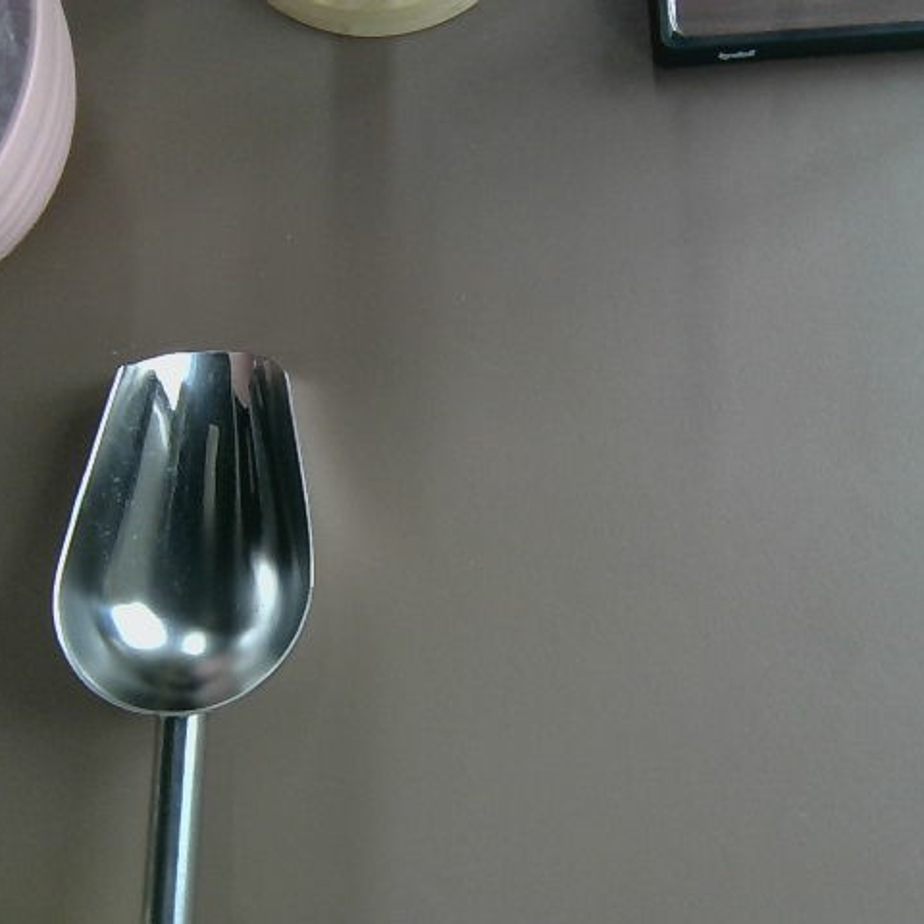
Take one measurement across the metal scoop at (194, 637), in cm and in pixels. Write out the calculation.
Physical size ≈ 8.9 cm
Endpoints: (54, 599), (279, 660)
Size in pixels = √((279 - 54)² + (660 - 599)²) = 233 px
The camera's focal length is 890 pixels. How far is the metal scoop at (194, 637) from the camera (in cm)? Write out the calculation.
Distance from the camera = focal length · physical size / size in pixels = 890 · 8.9 / 233 = 34.0 cm
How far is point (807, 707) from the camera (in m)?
0.377
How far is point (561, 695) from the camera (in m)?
0.377
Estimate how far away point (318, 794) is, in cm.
37.4
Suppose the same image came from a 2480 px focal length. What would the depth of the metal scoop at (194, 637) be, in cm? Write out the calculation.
Distance from the camera = focal length · physical size / size in pixels = 2480 · 8.9 / 233 = 94.7 cm
